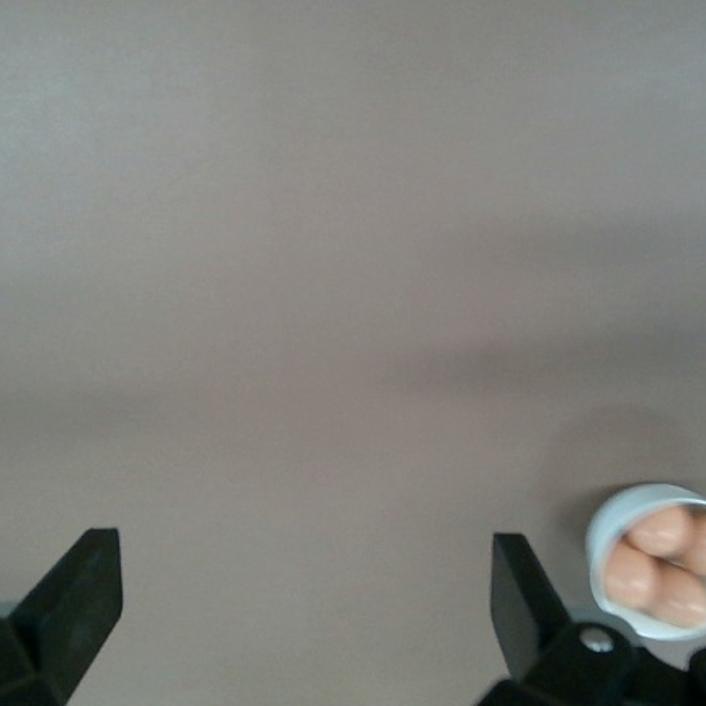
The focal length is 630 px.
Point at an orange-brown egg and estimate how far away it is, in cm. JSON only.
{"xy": [685, 600], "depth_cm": 45.5}
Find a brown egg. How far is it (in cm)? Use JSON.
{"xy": [631, 571], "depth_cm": 45.4}
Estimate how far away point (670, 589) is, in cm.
45.7
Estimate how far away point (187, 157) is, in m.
0.431
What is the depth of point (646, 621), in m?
0.470
